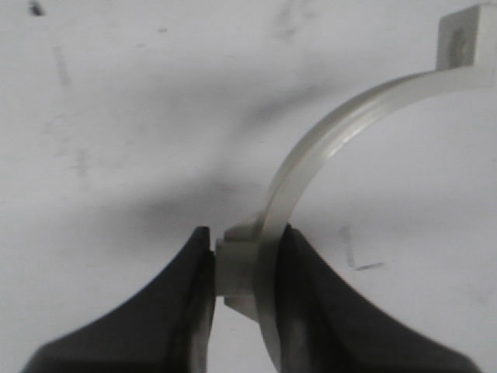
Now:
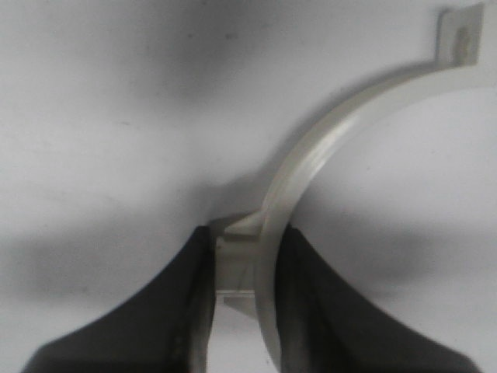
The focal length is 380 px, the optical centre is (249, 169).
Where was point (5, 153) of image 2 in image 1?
[181, 168]
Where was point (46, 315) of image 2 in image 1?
hidden
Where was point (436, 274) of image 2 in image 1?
[432, 200]
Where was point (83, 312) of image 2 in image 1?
hidden
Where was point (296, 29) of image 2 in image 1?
[317, 76]
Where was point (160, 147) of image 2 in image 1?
[257, 150]
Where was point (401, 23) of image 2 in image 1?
[371, 62]
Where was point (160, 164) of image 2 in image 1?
[259, 160]
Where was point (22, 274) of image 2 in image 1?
hidden
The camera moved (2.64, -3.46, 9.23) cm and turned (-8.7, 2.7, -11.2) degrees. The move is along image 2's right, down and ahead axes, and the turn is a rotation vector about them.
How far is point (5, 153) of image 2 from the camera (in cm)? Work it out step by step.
Same point in image 1: (181, 168)
Lens distortion: small
Without the rotation = (181, 168) rotated by (8.7, -2.7, 11.2) degrees = (169, 95)
Disparity in x = 169 − 5 = 164 px
Pixels from centre = 169 − 249 = -80 px
Depth = (focal length × move right − pixels from centre × move ahead) ÷ disparity = (380 × 2.64 − (-80) × 9.23) ÷ 164 = (1003.2 − (-738.4)) ÷ 164 = 1741.6 ÷ 164 = 10.6 cm
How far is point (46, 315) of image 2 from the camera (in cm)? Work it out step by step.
Same point in image 1: hidden, so can't triangulate
Depth by eye ≈ 12.2 cm
